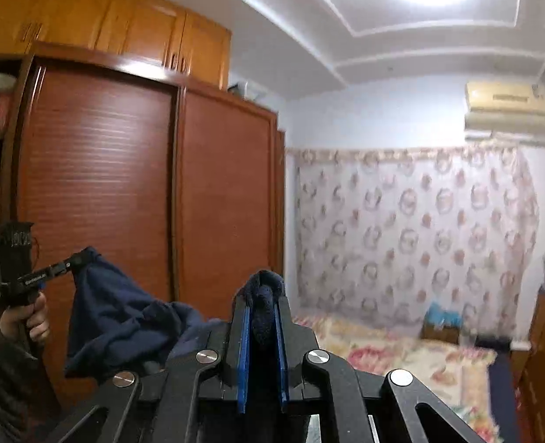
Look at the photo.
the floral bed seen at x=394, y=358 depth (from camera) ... 124.9 centimeters
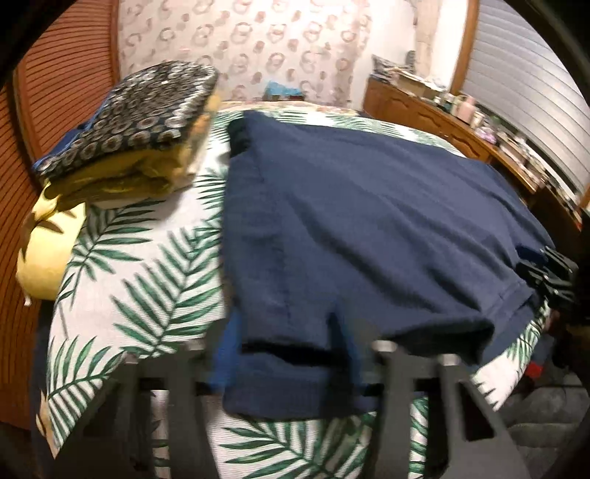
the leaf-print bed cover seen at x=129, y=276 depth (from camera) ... 12.8 centimeters
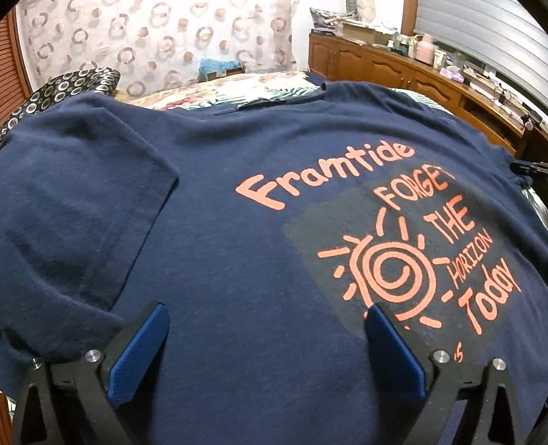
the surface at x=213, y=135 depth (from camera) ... 19.3 centimeters
